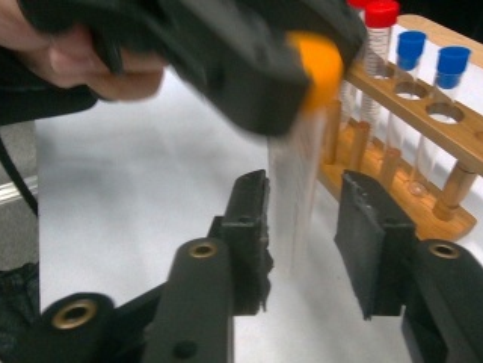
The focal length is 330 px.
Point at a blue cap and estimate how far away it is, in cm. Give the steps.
Pixel: (411, 38)
Opposite edges: (397, 48), (421, 52)
Size in pixels = sqrt((421 - 397)^2 + (52 - 48)^2) = 24 px
Physical size ≈ 1.4 cm
Distance = focal length * physical size / size in pixels = 330 * 1.4 / 24 = 19.2 cm
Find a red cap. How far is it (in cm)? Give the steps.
Pixel: (388, 15)
Opposite edges: (366, 14), (397, 14)
Size in pixels = 397 - 366 = 31 px
Physical size ≈ 1.9 cm
Distance = focal length * physical size / size in pixels = 330 * 1.9 / 31 = 20.2 cm
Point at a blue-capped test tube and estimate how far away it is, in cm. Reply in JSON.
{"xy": [452, 55], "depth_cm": 18.1}
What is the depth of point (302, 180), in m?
0.10
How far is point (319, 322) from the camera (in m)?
0.20
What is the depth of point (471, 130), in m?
0.19
